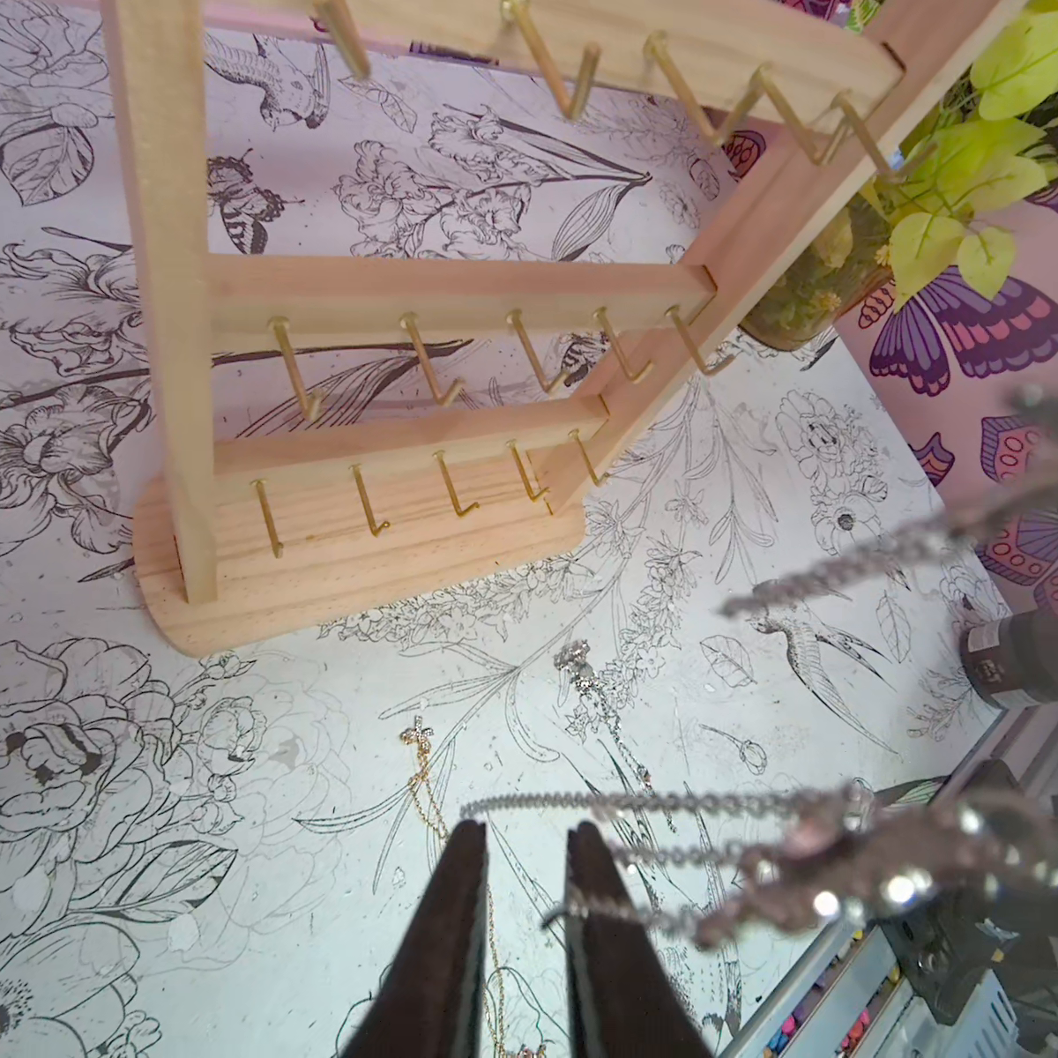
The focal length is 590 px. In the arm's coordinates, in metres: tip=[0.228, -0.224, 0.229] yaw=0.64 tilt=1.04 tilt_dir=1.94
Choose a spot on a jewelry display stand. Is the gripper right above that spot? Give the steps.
Jewelry display stand: pixel (173, 274)
Spot straight below the gripper: (327, 865)
Gap right in the image ≈ -0.079 m
Gap up in the image ≈ 0.108 m
Image right, in the arm's axes = (cos(yaw), sin(yaw)) = (cos(0.64), sin(0.64)) = (0.802, 0.597)
Image up, in the arm's axes = (-sin(yaw), cos(yaw)) = (-0.597, 0.802)
Move = gap right * image right + gap up * image up = -0.079 * (0.802, 0.597) + 0.108 * (-0.597, 0.802) = (-0.128, 0.039) m
Target = tip + move = (0.228, -0.224) + (-0.128, 0.039) = (0.100, -0.185) m
Distance to move = sqrt((-0.128)^2 + 0.039^2) = 0.134 m
Lined up (within 0.02 m)? 0.134 >= 0.02, so no
